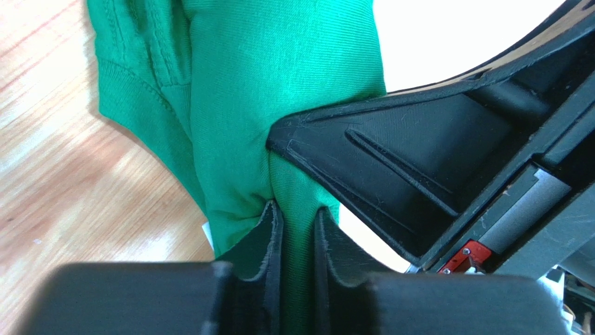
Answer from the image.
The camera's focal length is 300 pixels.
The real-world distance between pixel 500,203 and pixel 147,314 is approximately 103 millimetres.
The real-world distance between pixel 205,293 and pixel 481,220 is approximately 98 millimetres.
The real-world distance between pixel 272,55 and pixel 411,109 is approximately 53 millimetres.
